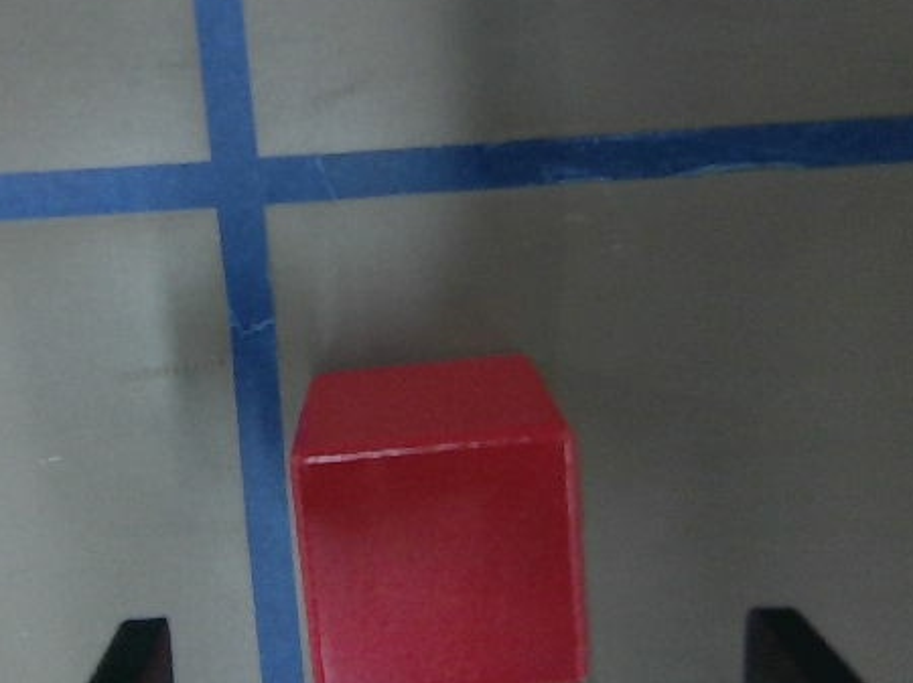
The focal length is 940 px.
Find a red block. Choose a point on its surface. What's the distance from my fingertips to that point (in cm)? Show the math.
Where the fingertips would meet: at (451, 634), depth ≈ 16.0 cm
Red block: at (435, 471), depth ≈ 15.8 cm
Forward = object depth - fingertip depth = 15.8 - 16.0 = -0.2 cm
Right of the fingertips ≈ -0.3 cm
Down from the fingertips ≈ -2.8 cm
Total distance = √(forward² + right² + down²) = √((-0.2)² + (-0.3)² + (-2.8)²) = 2.8 cm
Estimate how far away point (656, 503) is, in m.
0.21
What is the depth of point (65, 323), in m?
0.20
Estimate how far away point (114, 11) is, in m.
0.19
